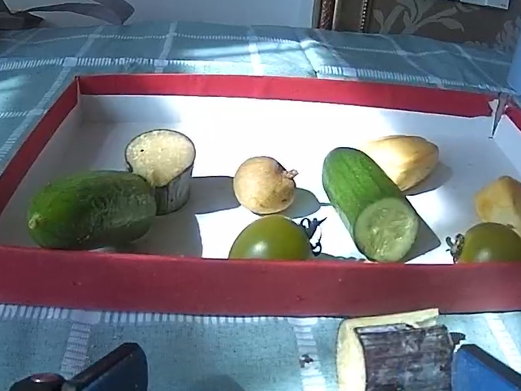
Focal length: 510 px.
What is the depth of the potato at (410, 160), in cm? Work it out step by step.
Real size ≈ 3.4 cm
Edge pixels: (387, 136), (426, 176)
Apparent size = √((426 − 387)² + (176 − 136)²) = 56 px
Distance from the camera = focal length × real size / apparent size = 510 × 3.4 / 56 = 31.0 cm
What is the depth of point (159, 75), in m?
0.331
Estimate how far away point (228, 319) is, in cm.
20.6
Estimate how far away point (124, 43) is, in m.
0.508
